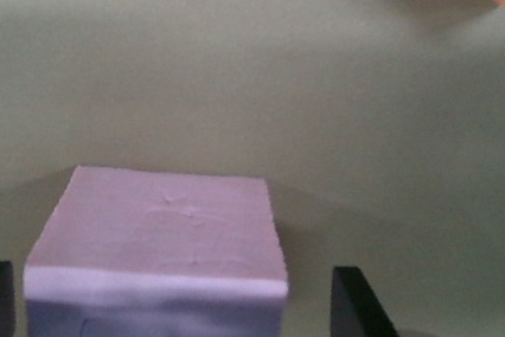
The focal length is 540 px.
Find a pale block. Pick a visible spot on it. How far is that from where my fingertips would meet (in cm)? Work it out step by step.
Where the fingertips would meet: at (173, 293), depth ≈ 16.4 cm
Pale block: at (157, 293), depth ≈ 12.6 cm
Forward = object depth − fingertip depth = 12.6 − 16.4 = -3.8 cm
Right of the fingertips ≈ -0.1 cm
Down from the fingertips ≈ -1.5 cm
Straight-line distance = √(forward² + right² + down²) = √((-3.8)² + (-0.1)² + (-1.5)²) = 4.1 cm
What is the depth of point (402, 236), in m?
0.187
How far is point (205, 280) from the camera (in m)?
0.126
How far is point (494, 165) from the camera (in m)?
0.180
